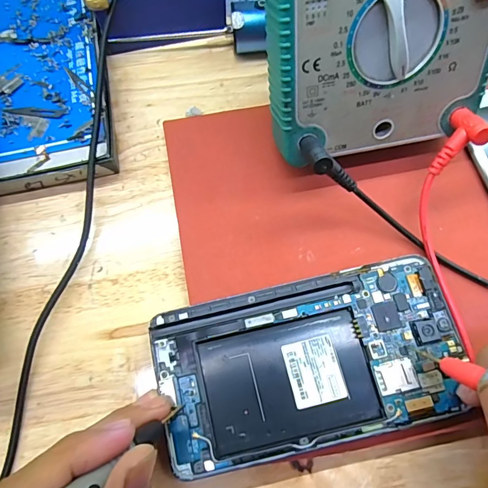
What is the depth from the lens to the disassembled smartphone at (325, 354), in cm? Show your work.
Opposite edges: (160, 392), (454, 323)
Real size across the line of sight ≈ 14.8 cm
Size in the image = √((454 - 160)² + (392 - 323)²) = 302 px
Focal length ≈ 410 px
Distance = focal length · real size / size in the image = 410 · 14.8 / 302 = 20.1 cm
